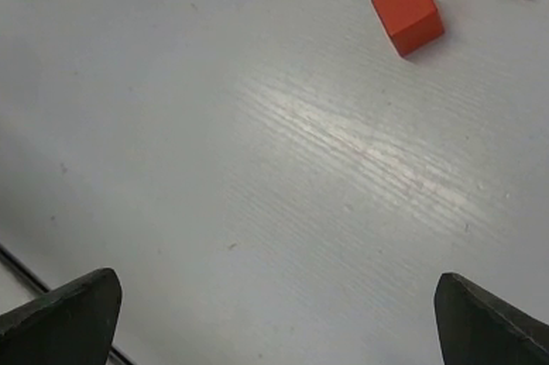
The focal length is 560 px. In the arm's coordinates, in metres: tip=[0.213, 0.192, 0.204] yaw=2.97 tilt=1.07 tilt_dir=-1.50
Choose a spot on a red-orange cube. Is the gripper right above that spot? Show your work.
Red-orange cube: at (407, 11)
Going straight down, the gripper lands at: (416, 292)
Error right in the picture ≈ 0.006 m
Error up in the picture ≈ 0.153 m
Picture right, in the arm's axes = (cos(yaw), sin(yaw)) = (cos(2.97), sin(2.97)) = (-0.985, 0.171)
Picture up, in the arm's axes = (-sin(yaw), cos(yaw)) = (-0.171, -0.985)
Move = error right · picture right + error up · picture up = 0.006 · (-0.985, 0.171) + 0.153 · (-0.171, -0.985) = (-0.032, -0.150) m
New position = tip + move = (0.213, 0.192) + (-0.032, -0.150) = (0.181, 0.042) m
Length of the move = √((-0.032)² + (-0.150)²) = 0.153 m
Lined up (within 0.02 m)? 0.153 ≥ 0.02, so no
